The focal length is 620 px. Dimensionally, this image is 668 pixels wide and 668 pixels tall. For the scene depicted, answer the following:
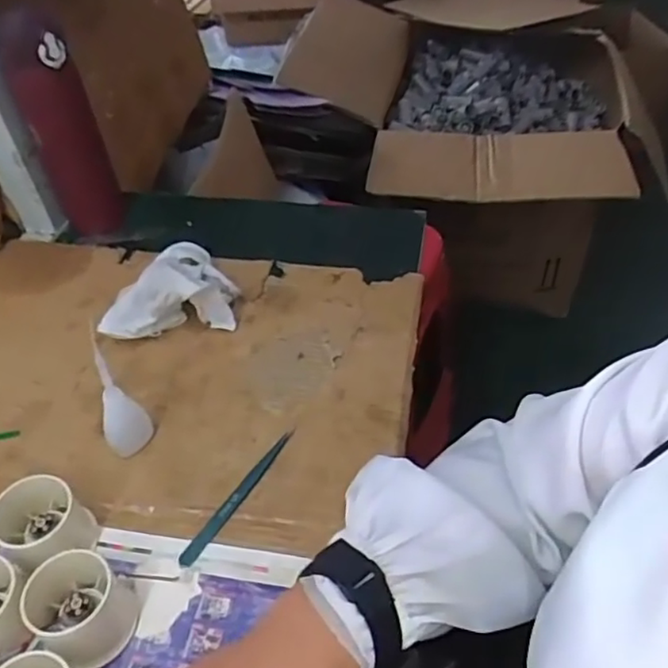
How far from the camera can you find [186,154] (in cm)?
103.0

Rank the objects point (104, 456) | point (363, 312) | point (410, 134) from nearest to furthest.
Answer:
point (104, 456) < point (363, 312) < point (410, 134)

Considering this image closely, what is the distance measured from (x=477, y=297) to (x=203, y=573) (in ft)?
4.341

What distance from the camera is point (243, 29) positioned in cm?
223.3

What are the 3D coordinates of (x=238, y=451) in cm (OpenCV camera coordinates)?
(-7.5, 9.2, 48.3)

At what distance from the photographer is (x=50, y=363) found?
1.803 ft

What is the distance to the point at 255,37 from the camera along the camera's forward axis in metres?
2.280

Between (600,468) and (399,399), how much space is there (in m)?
0.198

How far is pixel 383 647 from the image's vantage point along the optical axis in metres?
0.336

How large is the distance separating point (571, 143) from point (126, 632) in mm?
1146

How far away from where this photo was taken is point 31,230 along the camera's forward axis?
0.702m

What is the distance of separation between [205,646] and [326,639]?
10.3 cm

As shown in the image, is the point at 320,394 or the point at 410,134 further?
the point at 410,134

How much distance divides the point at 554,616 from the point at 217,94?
44.39 inches

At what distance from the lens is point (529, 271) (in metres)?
1.503

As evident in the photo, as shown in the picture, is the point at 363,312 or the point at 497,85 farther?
the point at 497,85

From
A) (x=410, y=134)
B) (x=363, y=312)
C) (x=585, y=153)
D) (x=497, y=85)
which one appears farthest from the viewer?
(x=497, y=85)

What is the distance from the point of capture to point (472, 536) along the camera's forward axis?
1.226 ft

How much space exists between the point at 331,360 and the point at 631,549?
0.305 meters

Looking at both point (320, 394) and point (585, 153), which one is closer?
point (320, 394)

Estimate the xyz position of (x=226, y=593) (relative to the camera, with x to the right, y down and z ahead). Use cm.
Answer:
(-7.0, 17.0, 40.5)

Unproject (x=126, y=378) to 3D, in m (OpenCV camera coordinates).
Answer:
(-0.176, 0.037, 0.525)

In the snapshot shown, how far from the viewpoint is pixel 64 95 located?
59.3 centimetres
